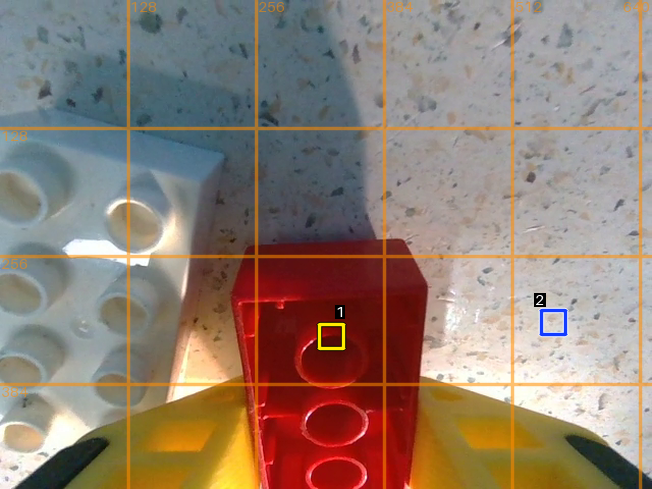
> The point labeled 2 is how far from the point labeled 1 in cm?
6.0 cm.
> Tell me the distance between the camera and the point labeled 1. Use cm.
7.3 cm.
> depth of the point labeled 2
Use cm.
9.7 cm.
